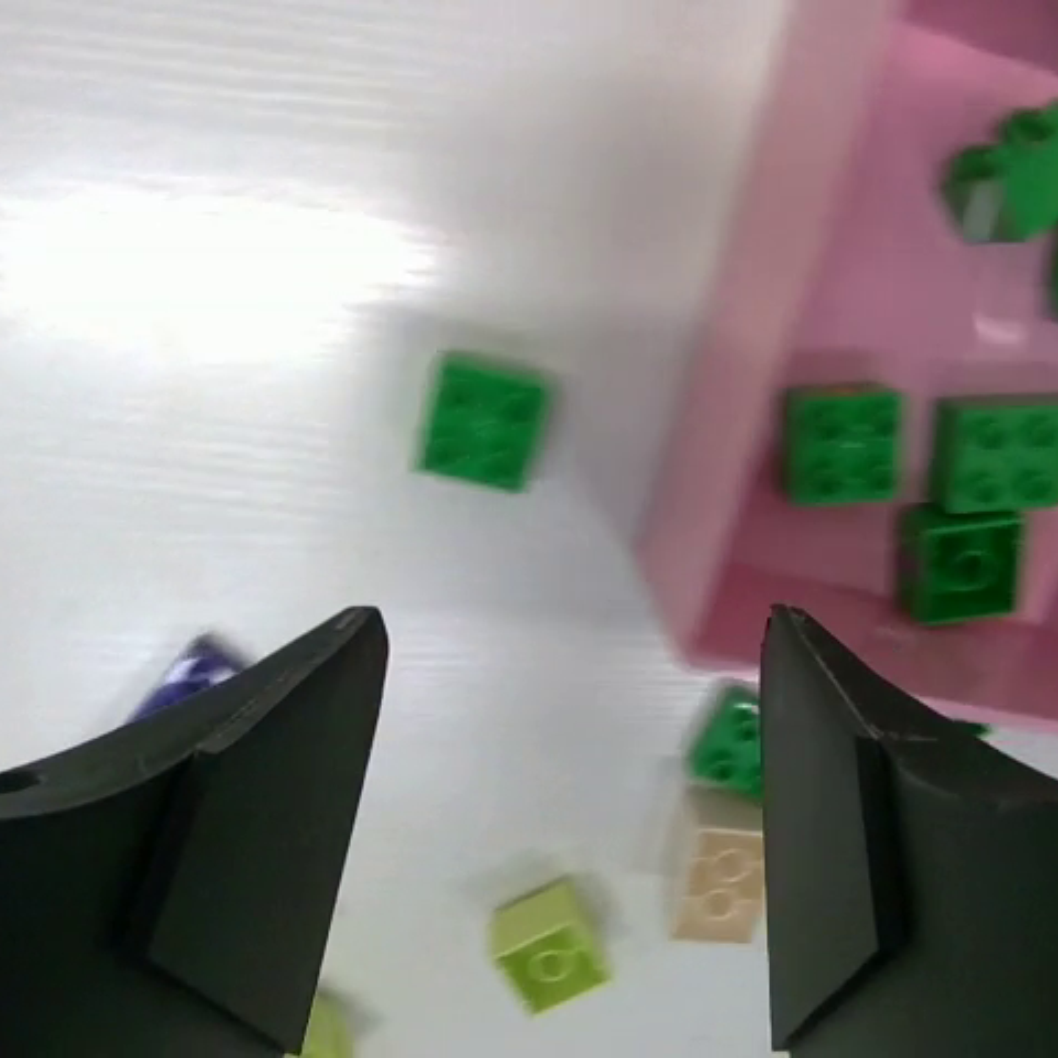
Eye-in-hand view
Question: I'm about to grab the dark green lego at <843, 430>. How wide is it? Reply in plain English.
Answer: Looks like 3 cm.

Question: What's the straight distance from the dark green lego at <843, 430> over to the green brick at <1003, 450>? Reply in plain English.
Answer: I'd say 5 cm.

